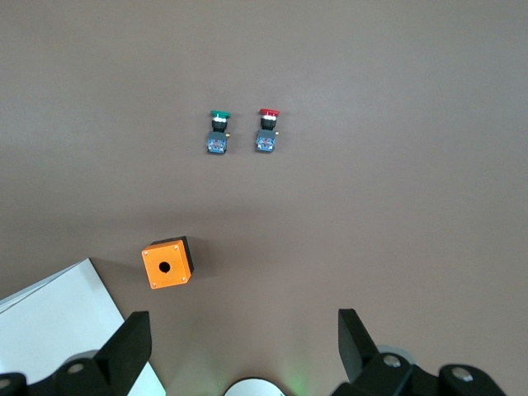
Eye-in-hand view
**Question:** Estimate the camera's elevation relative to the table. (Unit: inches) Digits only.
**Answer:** 25.1

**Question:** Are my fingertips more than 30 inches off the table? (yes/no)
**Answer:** No

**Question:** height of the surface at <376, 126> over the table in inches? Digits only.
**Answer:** 0.0

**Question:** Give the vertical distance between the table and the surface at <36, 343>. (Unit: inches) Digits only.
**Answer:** 8.7

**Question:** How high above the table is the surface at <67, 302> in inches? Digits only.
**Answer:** 4.9

